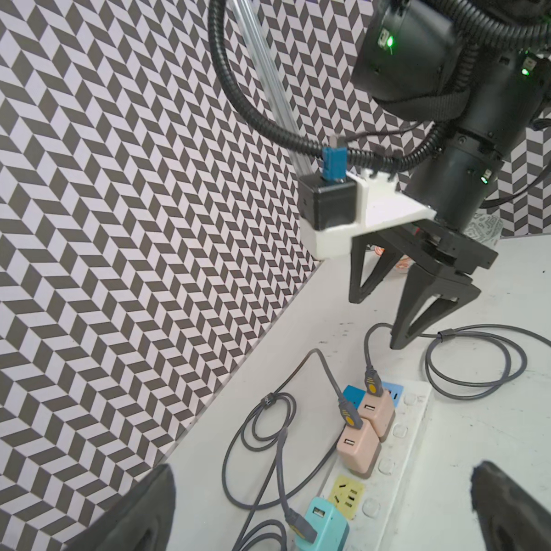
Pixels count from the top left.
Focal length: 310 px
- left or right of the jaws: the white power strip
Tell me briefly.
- Right for the white power strip.
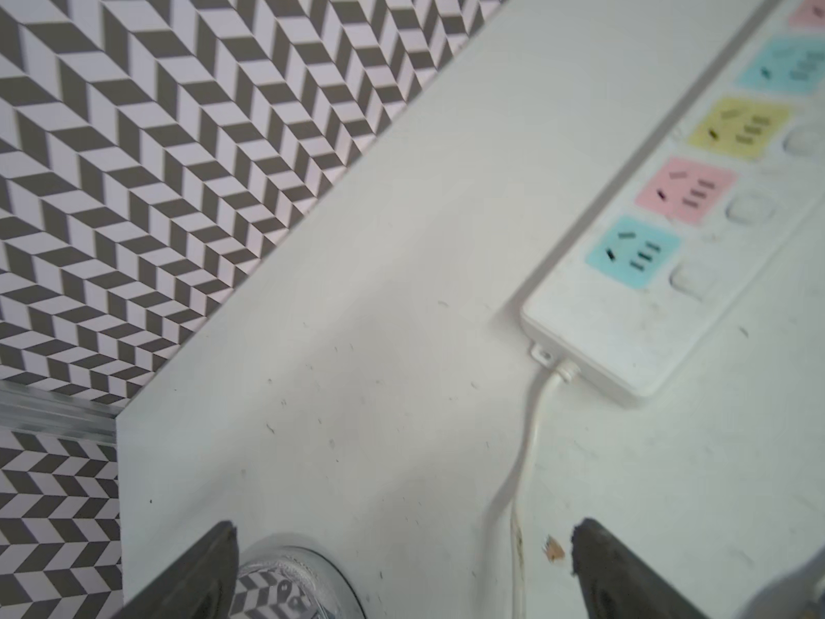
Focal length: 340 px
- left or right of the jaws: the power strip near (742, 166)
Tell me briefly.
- Right for the power strip.
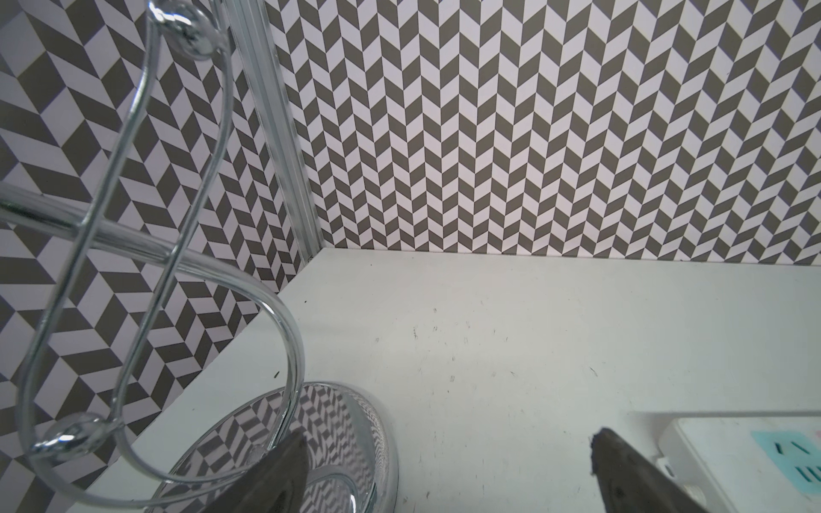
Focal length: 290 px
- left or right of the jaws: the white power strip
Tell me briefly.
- Right for the white power strip.
